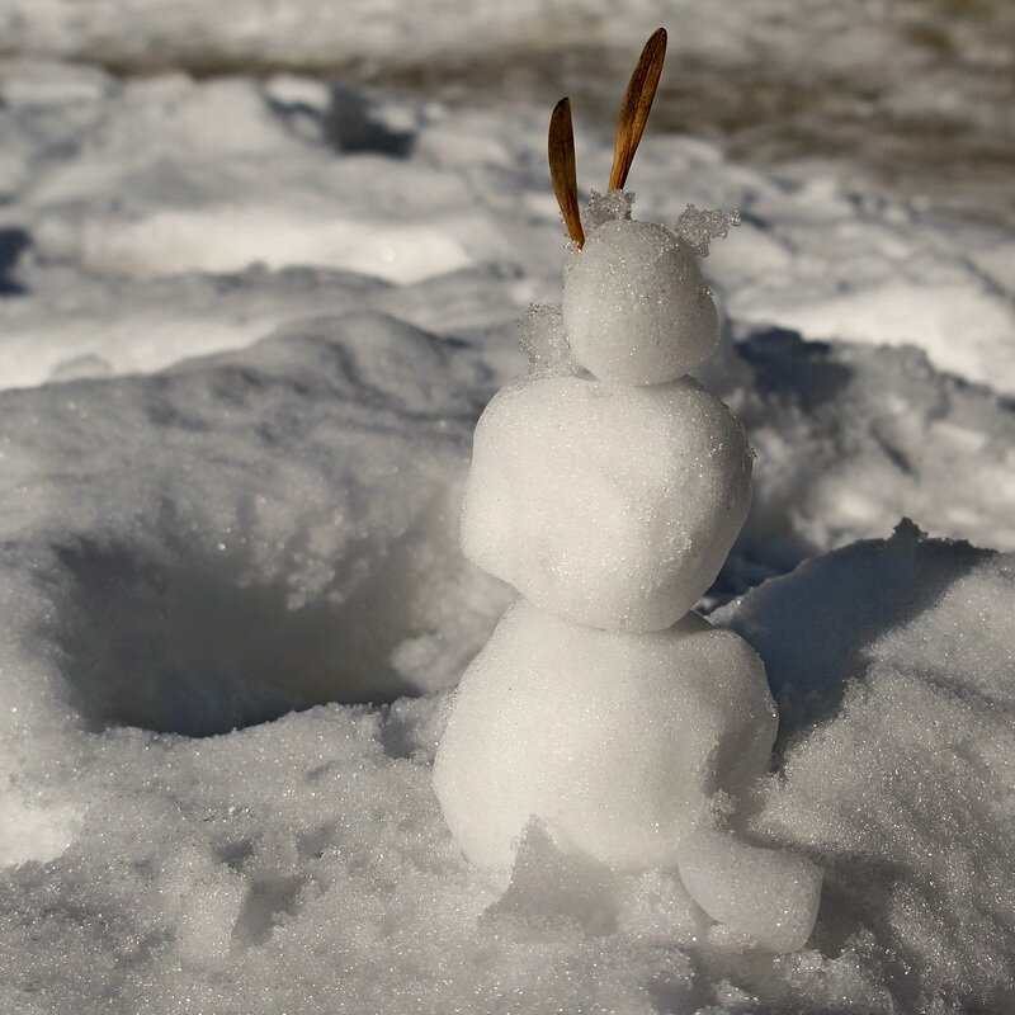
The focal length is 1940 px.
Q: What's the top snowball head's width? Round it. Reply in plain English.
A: I'd say 4 centimeters.
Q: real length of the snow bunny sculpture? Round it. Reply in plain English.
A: My estimate is 20 centimeters.
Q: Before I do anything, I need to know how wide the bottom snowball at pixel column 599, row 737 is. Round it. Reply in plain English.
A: Maybe 8 centimeters.
